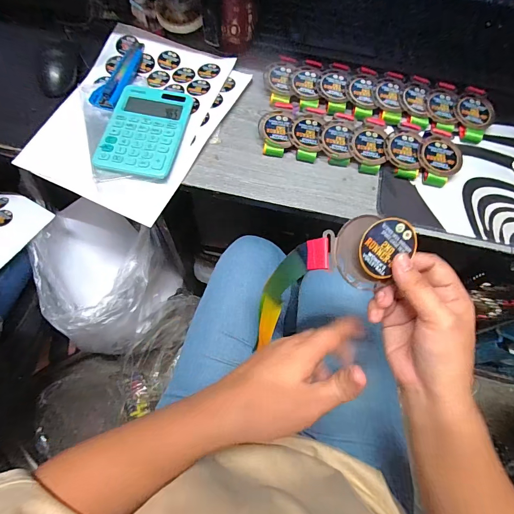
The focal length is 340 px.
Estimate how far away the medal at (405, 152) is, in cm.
46.5
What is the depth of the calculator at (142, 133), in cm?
46.8
